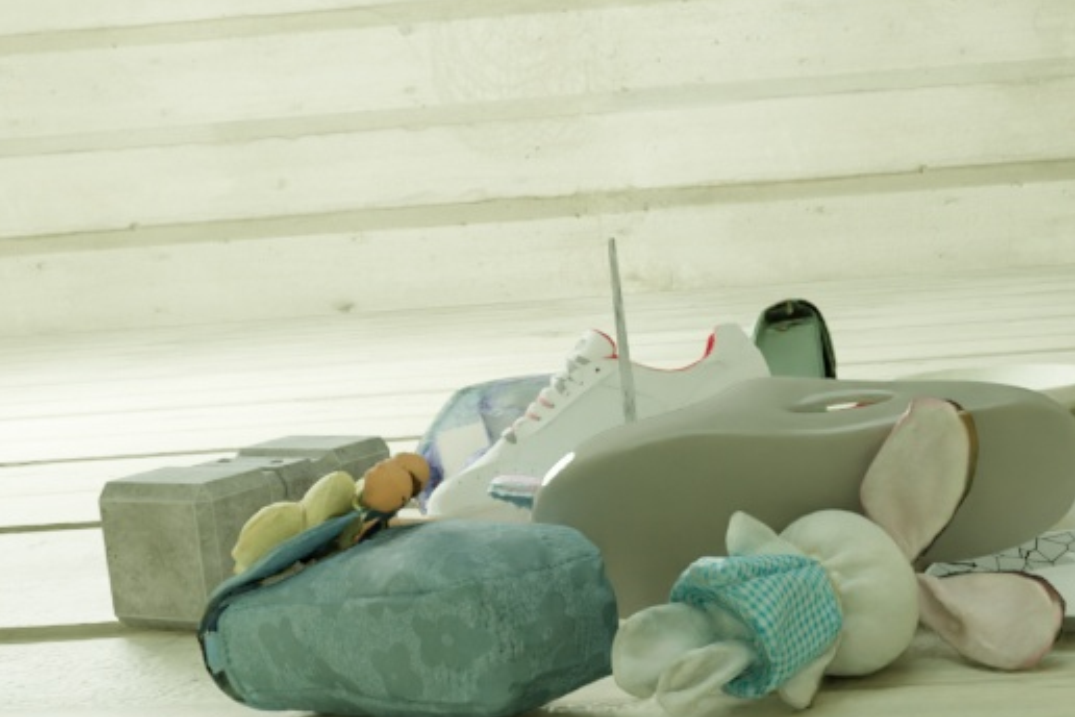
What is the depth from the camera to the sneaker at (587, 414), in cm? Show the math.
Edge pixels: (424, 516), (740, 327)
Physical span parallel to the image plane ≈ 23.2 cm
Apparent span = sqrt((740 - 424)^2 + (516 - 327)^2) = 368 px
Focal length ≈ 1910 px
Depth = focal length * physical span / apparent span = 1910 * 23.2 / 368 = 120.4 cm
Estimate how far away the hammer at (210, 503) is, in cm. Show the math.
Edge pixels: (97, 525), (390, 452)
Physical span parallel to the image plane ≈ 16.5 cm
Apparent span = sqrt((390 - 97)^2 + (525 - 452)^2) = 302 px
Depth = focal length * physical span / apparent span = 1910 * 16.5 / 302 = 104.4 cm
